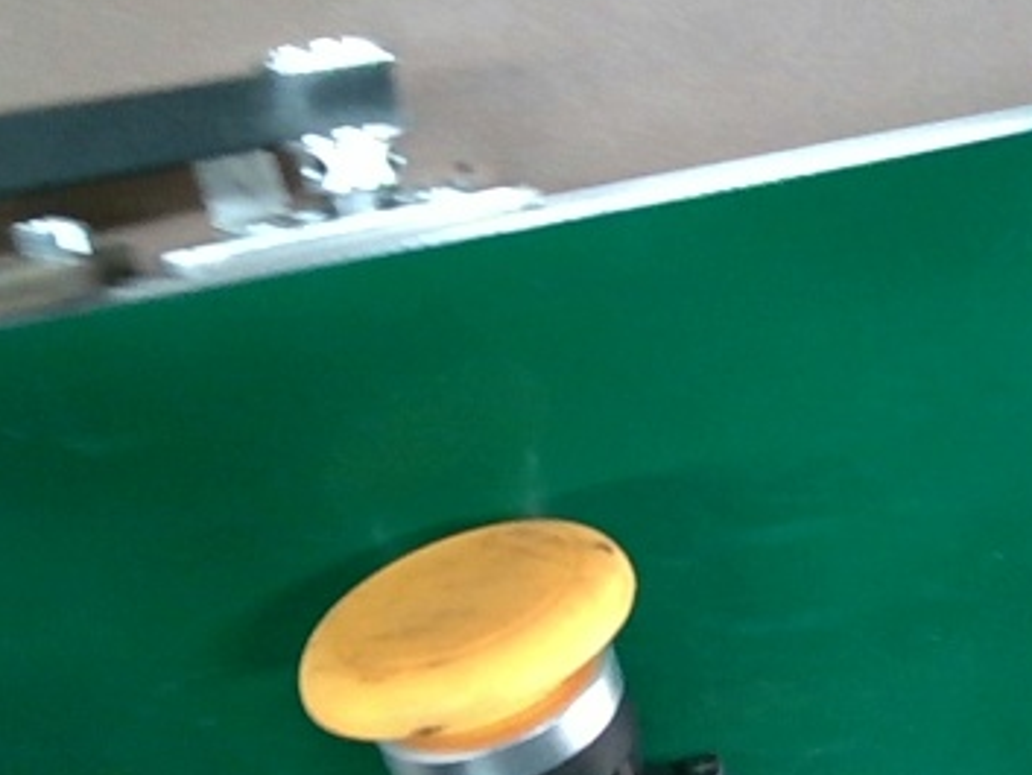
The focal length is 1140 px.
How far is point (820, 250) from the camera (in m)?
0.157
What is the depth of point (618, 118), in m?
0.219
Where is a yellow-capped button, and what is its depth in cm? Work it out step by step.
Location: (460, 647)
Endpoints: (314, 717), (628, 560)
Span in the image = sqrt((628 - 314)^2 + (717 - 560)^2) = 351 px
Actual span ≈ 4.0 cm
Distance = focal length * actual span / span in the image = 1140 * 4.0 / 351 = 13.0 cm
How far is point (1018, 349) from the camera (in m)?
0.168
